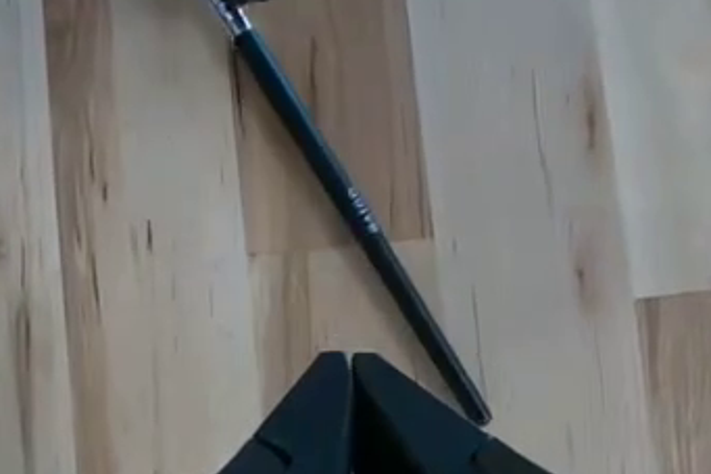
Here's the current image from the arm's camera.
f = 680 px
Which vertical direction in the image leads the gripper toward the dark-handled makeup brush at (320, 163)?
Up.

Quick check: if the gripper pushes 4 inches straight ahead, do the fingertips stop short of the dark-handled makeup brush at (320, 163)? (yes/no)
No.

